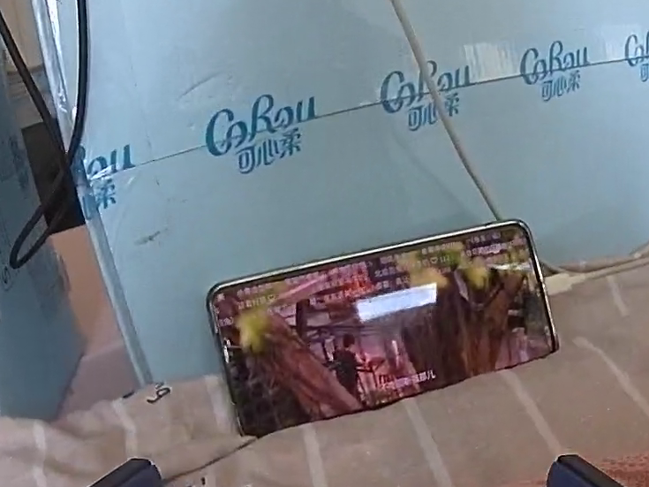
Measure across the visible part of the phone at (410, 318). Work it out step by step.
Physical span ≈ 15.7 cm
Endpoints: (223, 363), (544, 287)
Span in the image = √((544 − 223)² + (363 − 287)²) = 330 px
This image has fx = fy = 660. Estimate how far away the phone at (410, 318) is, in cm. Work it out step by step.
Distance = focal length × physical span ÷ span in the image = 660 × 15.7 ÷ 330 = 31.4 cm
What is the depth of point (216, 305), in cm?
28.6
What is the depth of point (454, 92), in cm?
31.5
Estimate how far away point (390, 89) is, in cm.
30.0
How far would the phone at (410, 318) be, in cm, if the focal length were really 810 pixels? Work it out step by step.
Distance = focal length × physical span ÷ span in the image = 810 × 15.7 ÷ 330 = 38.5 cm
